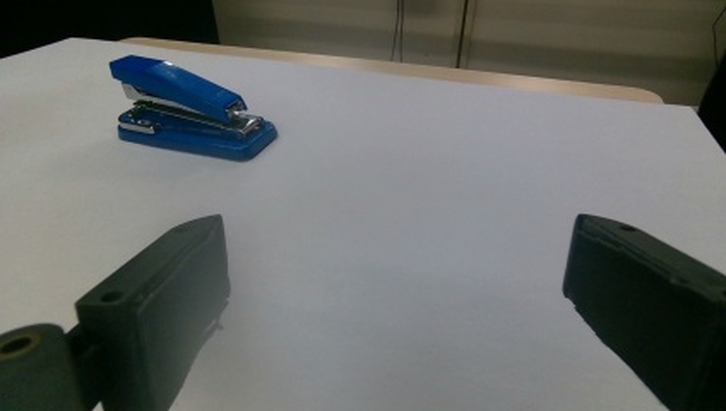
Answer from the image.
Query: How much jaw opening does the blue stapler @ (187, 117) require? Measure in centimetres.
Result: 5.8
